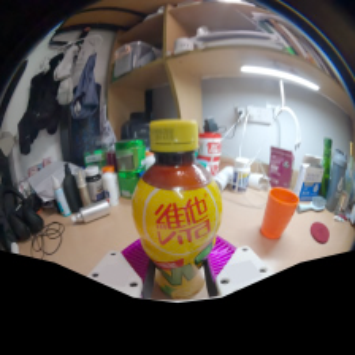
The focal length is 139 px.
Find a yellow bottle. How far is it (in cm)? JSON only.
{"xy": [176, 206], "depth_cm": 6.0}
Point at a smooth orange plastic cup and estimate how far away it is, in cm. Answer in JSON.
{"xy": [279, 211], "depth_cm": 19.7}
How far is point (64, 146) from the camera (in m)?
0.470
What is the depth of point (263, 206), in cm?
34.3
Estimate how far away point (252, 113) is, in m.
0.544
